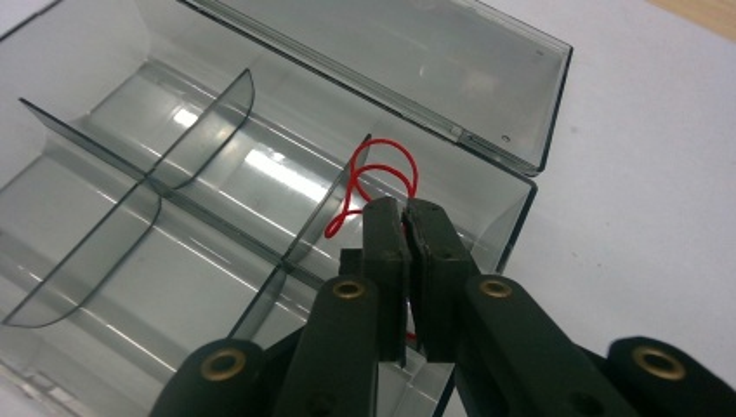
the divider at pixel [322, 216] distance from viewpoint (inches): 6
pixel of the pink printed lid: not in the image
